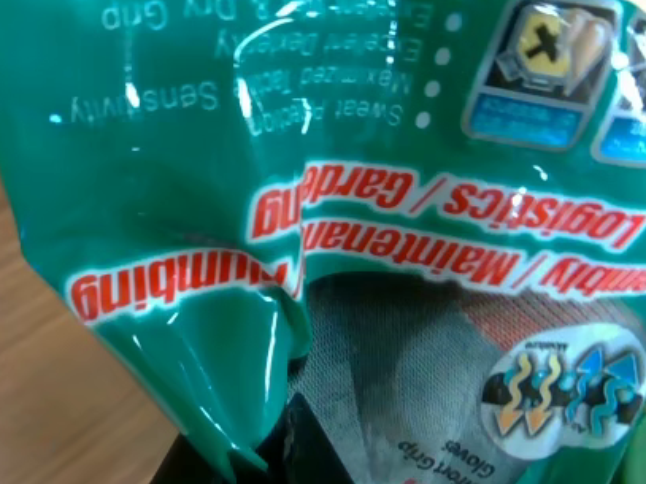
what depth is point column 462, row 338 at Roughly 101 millimetres.
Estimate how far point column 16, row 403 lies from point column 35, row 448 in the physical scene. Roughly 18 millimetres.
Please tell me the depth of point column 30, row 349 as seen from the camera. Roughly 187 millimetres.
